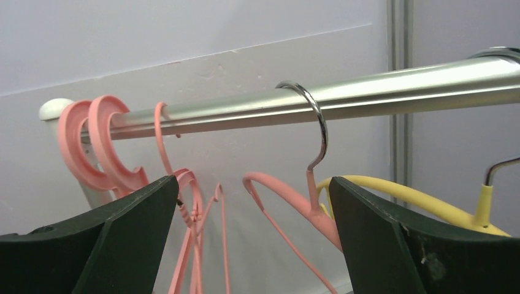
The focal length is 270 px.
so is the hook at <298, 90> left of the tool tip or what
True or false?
false
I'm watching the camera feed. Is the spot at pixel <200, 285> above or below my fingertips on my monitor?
below
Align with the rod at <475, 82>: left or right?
right
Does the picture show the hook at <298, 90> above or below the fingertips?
above
